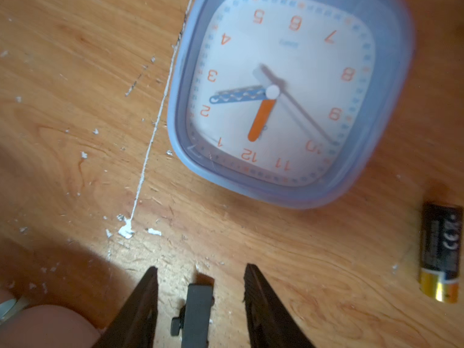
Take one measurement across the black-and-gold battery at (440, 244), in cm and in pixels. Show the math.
Actual span ~ 5.1 cm
Edges: (436, 300), (443, 203)
Span in the image = sqrt((443 - 436)**2 + (300 - 203)**2) = 97 px
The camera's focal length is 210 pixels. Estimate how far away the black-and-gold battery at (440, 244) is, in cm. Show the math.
Depth = focal length * actual span / span in the image = 210 * 5.1 / 97 = 11.0 cm
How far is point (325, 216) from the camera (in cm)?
13.0
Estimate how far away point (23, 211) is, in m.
0.159
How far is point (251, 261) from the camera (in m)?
0.138
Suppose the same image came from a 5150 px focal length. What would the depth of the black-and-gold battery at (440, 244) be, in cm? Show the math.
Depth = focal length * actual span / span in the image = 5150 * 5.1 / 97 = 270.8 cm
